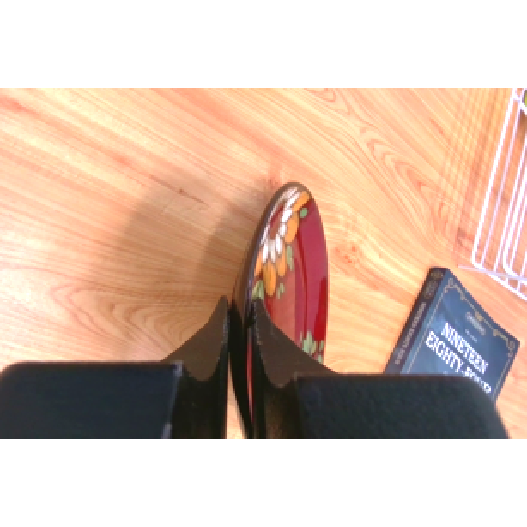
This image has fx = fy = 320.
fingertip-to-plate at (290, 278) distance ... 4.7 centimeters.
